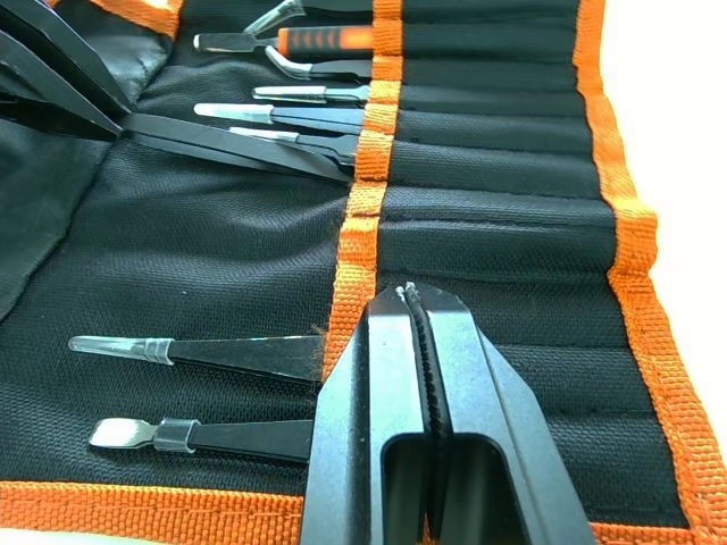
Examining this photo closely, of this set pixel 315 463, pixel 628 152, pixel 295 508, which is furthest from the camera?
pixel 628 152

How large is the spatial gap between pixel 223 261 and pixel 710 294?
12.2 centimetres

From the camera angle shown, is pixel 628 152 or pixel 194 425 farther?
pixel 628 152

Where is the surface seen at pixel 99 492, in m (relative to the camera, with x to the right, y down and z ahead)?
(-0.053, 0.044, 0.089)

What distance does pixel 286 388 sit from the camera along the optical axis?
0.330 feet

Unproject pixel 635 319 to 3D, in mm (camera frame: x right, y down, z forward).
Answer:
(65, 11, 106)

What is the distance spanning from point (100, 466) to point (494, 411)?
83 millimetres

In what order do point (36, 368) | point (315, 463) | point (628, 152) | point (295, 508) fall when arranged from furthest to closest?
point (628, 152), point (36, 368), point (295, 508), point (315, 463)

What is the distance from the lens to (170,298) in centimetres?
11.2

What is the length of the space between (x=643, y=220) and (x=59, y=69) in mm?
161

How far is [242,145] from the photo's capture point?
0.434 feet

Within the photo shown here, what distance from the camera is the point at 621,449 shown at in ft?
0.292

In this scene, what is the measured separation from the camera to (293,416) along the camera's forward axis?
0.322ft

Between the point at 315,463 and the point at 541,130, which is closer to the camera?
the point at 315,463

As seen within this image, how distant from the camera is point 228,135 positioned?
0.440ft

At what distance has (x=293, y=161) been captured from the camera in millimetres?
130

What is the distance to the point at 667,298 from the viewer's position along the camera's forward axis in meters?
0.107

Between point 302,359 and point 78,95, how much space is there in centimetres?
9.5

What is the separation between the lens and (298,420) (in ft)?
0.312

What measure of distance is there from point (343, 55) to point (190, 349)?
115 millimetres

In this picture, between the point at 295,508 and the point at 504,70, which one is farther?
the point at 504,70

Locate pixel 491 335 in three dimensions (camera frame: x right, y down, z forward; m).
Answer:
(0.030, 0.015, 0.104)
